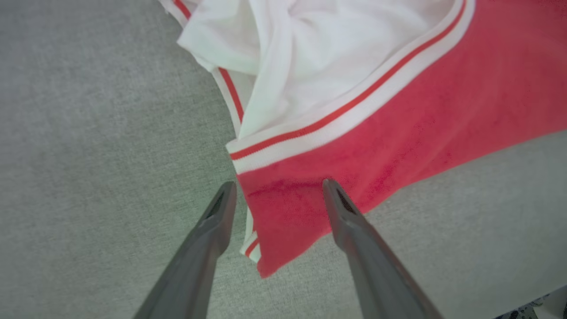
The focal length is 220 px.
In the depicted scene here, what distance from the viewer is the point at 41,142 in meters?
0.137

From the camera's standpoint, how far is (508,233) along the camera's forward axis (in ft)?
0.543

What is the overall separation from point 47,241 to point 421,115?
0.266 metres

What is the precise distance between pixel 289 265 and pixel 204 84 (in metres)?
0.136

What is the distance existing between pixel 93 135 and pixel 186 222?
0.083m

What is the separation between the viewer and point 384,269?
62mm

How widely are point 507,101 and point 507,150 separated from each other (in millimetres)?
39

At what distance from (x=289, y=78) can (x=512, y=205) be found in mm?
200

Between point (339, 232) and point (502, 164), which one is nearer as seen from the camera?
point (339, 232)

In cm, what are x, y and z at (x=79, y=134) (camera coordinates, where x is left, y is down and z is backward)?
(13.2, -1.2, -13.8)

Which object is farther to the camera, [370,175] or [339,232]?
[370,175]

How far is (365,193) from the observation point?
13.9cm

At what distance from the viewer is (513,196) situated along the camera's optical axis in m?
0.159

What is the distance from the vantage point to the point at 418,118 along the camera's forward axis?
0.135 meters

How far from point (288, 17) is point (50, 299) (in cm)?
25.1

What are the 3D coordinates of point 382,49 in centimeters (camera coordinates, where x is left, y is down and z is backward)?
(-6.0, -6.1, -12.8)

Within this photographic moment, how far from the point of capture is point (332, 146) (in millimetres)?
131

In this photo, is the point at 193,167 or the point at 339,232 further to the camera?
the point at 193,167

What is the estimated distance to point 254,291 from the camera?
0.156 m

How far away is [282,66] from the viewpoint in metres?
0.116

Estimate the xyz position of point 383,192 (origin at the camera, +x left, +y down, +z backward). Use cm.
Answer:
(-6.7, 2.6, -14.1)
